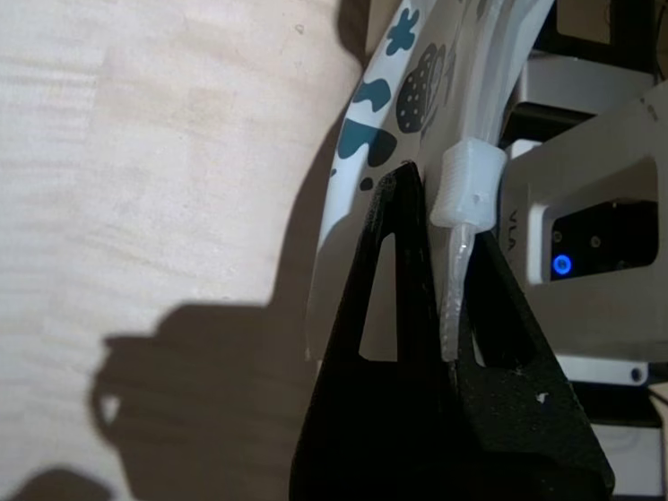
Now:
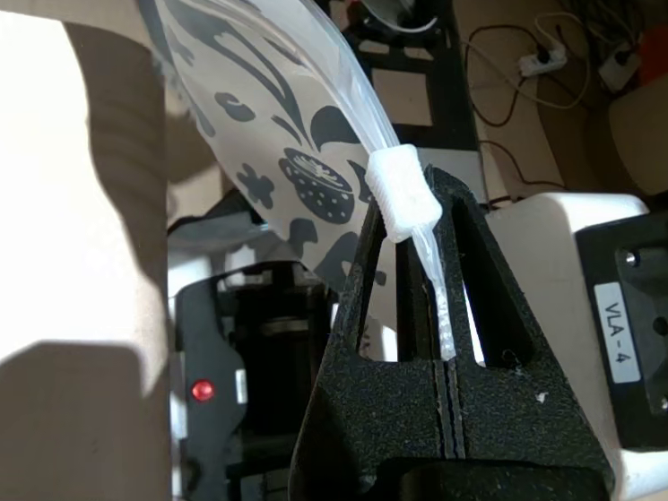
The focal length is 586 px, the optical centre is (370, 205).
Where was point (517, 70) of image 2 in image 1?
out of view
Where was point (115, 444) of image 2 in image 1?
[308, 200]
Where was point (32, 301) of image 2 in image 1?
[264, 82]
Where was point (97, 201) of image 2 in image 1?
[318, 19]
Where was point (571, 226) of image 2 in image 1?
out of view
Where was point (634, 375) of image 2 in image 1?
out of view
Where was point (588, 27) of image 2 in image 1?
out of view
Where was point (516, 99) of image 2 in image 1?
out of view
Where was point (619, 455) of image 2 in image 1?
out of view
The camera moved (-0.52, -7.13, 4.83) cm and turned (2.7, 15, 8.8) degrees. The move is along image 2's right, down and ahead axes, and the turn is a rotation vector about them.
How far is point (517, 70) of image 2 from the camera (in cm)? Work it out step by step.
Match in image 1: out of view, so can't triangulate
Depth by eye: about 152.3 cm
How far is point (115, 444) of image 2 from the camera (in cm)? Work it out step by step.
Match in image 1: (308, 200)
Lens distortion: small
With the camera's turn undone = (308, 200) rotated by (-2.7, -15, -8.8) degrees = (147, 251)
Parallax in y = 251 - 444 = -193 px
Pixels from centre = 251 - 205 = 46 px
Depth = (focal length * move down - pixels from centre * move ahead) / parallax = (586 * (-7.13) - 46 * 4.83) / (-193) = (-4178.18 - 222.18) / (-193) = -4400.36 / (-193) = 22.8 cm
